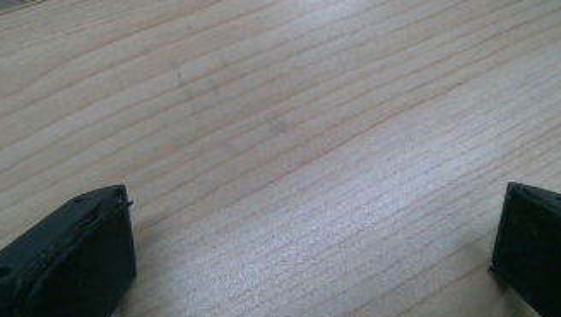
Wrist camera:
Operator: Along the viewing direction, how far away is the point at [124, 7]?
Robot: ~0.142 metres
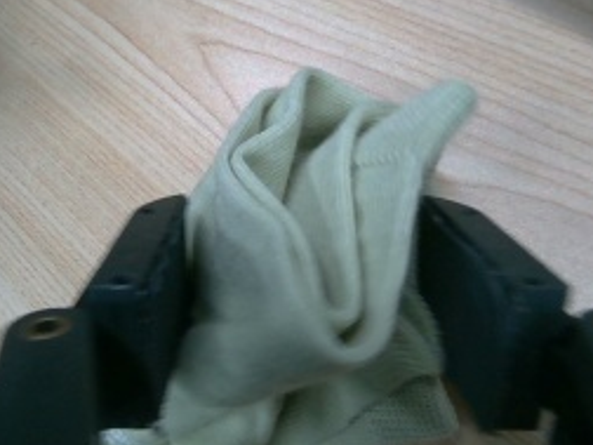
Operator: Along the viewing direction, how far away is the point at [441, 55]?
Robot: ~0.125 metres
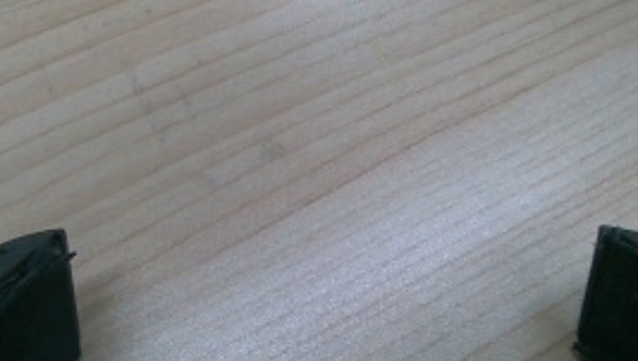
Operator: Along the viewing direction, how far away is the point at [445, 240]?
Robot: ~0.107 metres
